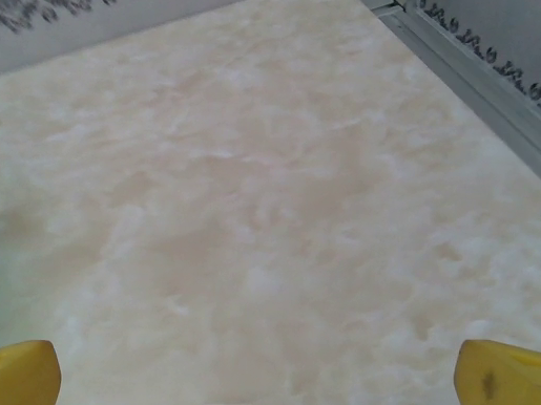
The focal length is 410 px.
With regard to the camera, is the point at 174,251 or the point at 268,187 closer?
the point at 174,251

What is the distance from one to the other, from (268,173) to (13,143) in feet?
0.755

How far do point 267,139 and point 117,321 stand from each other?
16.5 centimetres

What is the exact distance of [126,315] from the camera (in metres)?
0.239

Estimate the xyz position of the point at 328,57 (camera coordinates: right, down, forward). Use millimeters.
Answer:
(51, -128, 367)

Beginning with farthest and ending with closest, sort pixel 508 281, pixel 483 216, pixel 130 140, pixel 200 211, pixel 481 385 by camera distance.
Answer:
pixel 130 140 → pixel 200 211 → pixel 483 216 → pixel 508 281 → pixel 481 385

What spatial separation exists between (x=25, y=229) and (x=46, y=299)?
0.215 ft

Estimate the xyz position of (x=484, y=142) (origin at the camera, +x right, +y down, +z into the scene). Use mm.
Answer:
(147, -41, 287)

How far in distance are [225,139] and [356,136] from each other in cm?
9.9

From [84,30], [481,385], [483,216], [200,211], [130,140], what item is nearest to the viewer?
[481,385]

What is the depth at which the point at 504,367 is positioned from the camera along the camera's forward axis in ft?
0.256

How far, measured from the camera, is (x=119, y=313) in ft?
0.788

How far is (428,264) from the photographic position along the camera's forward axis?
23.7 centimetres

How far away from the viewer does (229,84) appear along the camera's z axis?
14.17 inches

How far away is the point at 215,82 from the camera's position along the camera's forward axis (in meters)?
0.364

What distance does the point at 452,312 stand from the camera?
21.8cm

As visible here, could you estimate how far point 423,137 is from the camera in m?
0.296

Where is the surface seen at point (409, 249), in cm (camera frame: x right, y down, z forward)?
(8.1, 2.7, 24.4)

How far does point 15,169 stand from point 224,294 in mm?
216

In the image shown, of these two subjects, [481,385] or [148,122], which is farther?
[148,122]

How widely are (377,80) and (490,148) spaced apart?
105 millimetres

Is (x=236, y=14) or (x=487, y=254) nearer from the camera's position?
(x=487, y=254)

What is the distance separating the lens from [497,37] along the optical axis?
0.370m
